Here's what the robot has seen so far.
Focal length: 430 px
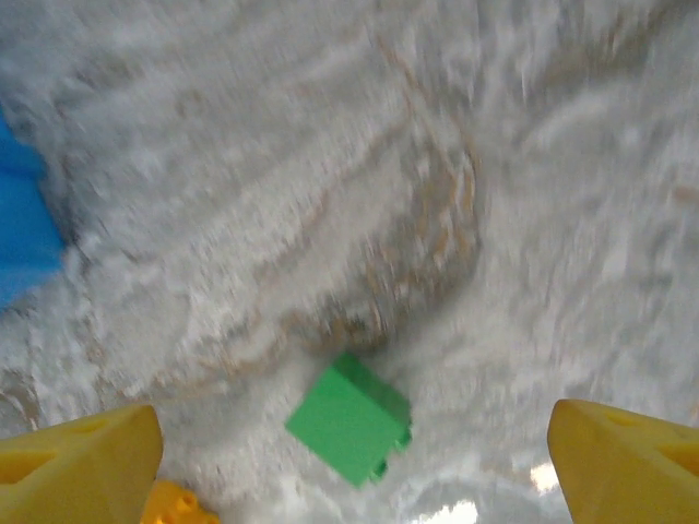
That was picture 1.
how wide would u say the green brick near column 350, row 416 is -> Just about 39 millimeters.
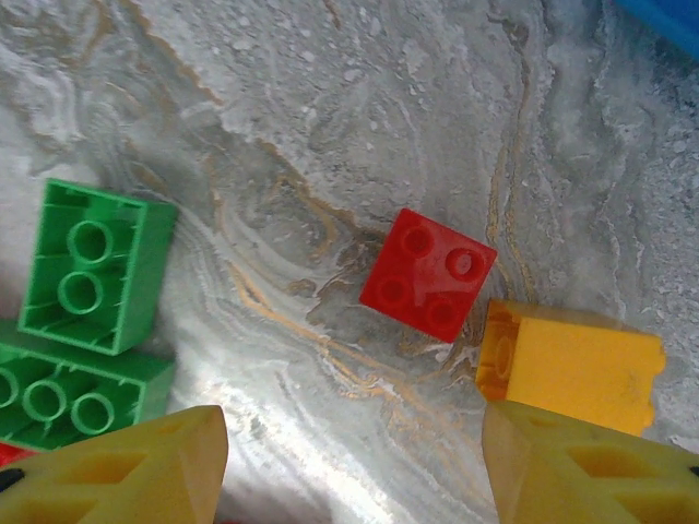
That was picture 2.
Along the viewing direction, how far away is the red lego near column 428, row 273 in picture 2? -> Somewhere near 127 millimeters.
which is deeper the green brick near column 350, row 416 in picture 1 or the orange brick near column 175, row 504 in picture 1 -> I think the orange brick.
